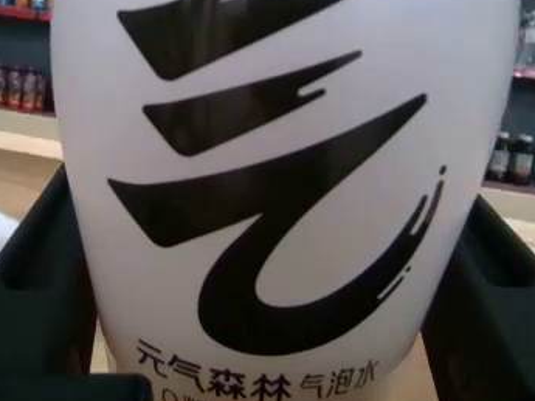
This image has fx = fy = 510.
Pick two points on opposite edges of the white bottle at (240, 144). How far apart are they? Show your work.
Real size ≈ 6.1 cm
Edges: (64, 144), (490, 144)
Apparent size = 490 − 64 = 426 px
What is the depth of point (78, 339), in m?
0.082
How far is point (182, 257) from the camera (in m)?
0.070
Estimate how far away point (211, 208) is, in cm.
6.6
